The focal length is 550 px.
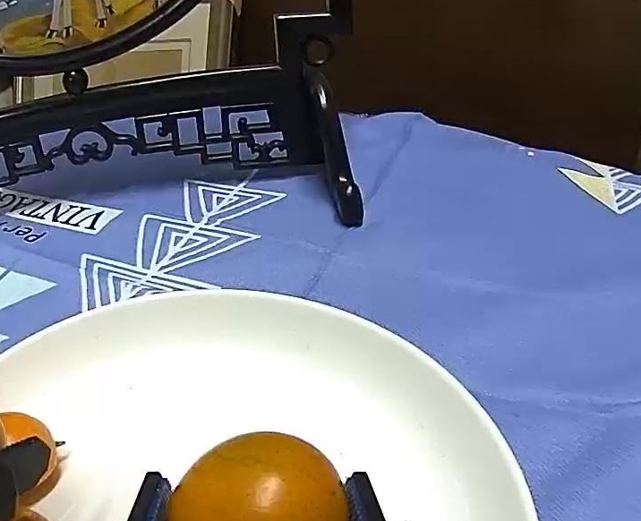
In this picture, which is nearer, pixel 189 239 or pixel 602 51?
pixel 189 239

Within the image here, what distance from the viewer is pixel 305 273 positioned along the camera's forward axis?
1.101 feet

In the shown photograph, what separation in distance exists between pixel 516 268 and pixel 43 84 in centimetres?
131.9

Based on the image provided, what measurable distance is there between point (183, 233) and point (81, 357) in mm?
149

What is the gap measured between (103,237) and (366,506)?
0.324m

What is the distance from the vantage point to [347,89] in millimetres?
1090

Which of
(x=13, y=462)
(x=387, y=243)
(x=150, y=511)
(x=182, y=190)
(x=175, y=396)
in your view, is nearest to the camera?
(x=150, y=511)

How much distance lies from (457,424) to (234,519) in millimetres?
137

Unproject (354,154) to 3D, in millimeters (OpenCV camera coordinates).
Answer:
(30, -92, 470)

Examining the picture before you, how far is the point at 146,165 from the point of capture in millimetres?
419

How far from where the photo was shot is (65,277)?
330 mm

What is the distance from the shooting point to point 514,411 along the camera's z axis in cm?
24.7

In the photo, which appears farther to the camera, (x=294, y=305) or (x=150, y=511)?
(x=294, y=305)

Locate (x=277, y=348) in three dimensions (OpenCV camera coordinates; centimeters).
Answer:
(-2.0, 4.1, 25.4)

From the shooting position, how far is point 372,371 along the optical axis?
0.778 feet

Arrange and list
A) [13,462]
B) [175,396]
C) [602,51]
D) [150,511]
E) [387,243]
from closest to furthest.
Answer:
[150,511] → [13,462] → [175,396] → [387,243] → [602,51]

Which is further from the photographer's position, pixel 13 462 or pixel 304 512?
pixel 13 462

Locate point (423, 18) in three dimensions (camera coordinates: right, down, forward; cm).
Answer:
(20.2, -46.7, 97.5)

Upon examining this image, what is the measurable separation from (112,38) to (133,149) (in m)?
0.091

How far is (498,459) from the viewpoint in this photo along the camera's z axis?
0.189 m

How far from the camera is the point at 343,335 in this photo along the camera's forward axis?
24.7cm

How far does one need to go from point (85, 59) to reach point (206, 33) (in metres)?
0.767

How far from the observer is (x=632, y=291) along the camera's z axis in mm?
320
